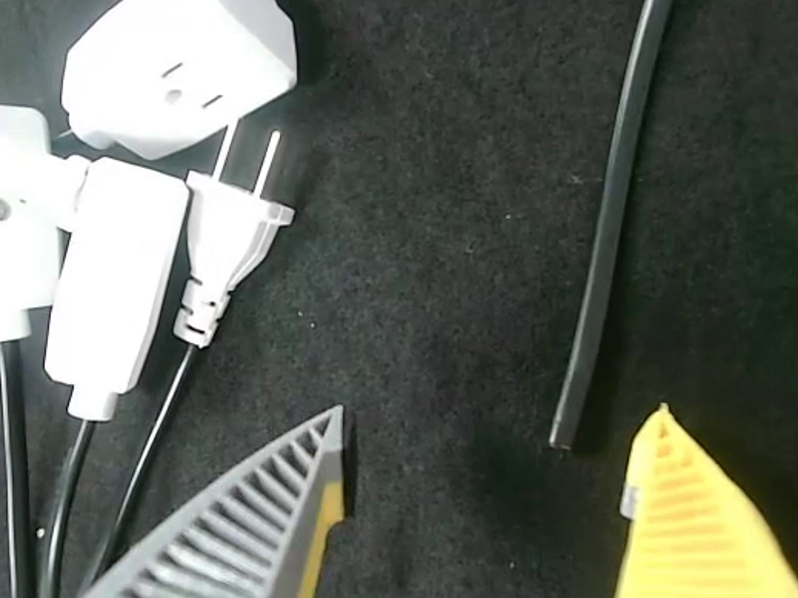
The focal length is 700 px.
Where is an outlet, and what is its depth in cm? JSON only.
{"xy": [179, 53], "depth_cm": 15.3}
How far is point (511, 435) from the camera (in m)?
0.142
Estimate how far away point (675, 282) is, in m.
0.133
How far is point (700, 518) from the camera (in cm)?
9.7
